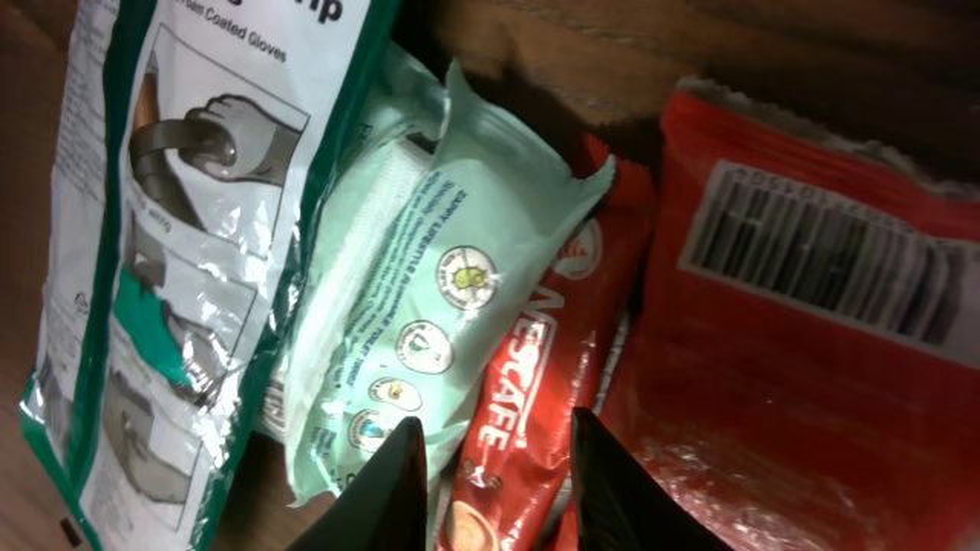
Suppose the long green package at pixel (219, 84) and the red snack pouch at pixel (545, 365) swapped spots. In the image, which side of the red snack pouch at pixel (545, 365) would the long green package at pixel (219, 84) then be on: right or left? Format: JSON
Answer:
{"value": "right"}
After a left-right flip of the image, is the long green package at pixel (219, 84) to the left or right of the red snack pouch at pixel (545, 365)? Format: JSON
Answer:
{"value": "right"}
